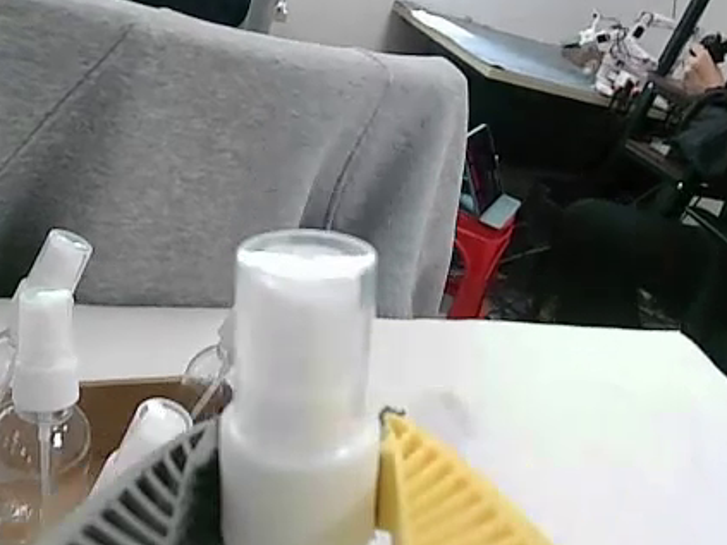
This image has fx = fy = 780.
The actual distance between the spot at <38, 124> and the spot at <659, 380> is close to 0.483 m.
For the spot at <659, 380> versus the spot at <38, 124>, the deeper object is the spot at <659, 380>.
The spot at <330, 497> appears at a camera distance of 0.108 m.
Seen from the camera, the spot at <696, 368> lies at a depth of 0.660 m.
Measured point to point, the spot at <76, 207> and the spot at <696, 368> are 0.497 m apart.
The spot at <208, 265> appears at a camera distance of 0.531 m.
In this image, the depth of the spot at <471, 377> is roughly 0.535 m.
